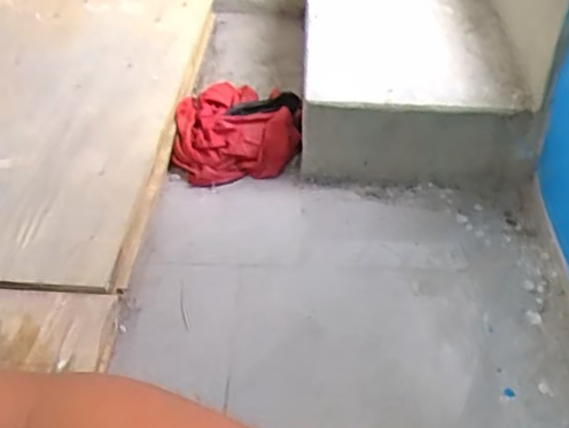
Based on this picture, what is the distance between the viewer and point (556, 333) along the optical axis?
1.03 meters

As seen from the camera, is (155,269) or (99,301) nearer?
(99,301)

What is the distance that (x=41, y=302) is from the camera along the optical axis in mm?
971

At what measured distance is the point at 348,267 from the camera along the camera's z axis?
1.11 metres

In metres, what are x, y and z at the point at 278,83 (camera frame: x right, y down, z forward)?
(-0.016, -0.328, 1.651)

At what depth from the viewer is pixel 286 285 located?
1.12 m

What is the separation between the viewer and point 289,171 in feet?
4.29

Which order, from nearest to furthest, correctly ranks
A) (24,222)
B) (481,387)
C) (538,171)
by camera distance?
1. (481,387)
2. (24,222)
3. (538,171)

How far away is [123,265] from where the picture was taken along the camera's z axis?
1022 millimetres

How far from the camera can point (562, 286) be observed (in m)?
1.08

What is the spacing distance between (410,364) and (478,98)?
1.647ft

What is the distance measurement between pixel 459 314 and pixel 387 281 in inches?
5.16

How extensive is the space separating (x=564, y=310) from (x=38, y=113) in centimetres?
101.9

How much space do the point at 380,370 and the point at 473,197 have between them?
0.43m

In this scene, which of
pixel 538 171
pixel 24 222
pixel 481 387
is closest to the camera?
pixel 481 387

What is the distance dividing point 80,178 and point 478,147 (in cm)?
71.9

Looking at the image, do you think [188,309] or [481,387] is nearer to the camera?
[481,387]

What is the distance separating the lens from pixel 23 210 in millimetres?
1067

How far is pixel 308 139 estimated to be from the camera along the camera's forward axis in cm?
125.4

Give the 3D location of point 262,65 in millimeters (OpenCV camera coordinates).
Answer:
(-55, -365, 1626)

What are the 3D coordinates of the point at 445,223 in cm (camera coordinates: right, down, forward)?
(29.6, 1.7, 120.9)

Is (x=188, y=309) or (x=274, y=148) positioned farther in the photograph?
(x=274, y=148)

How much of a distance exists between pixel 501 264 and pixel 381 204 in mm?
241
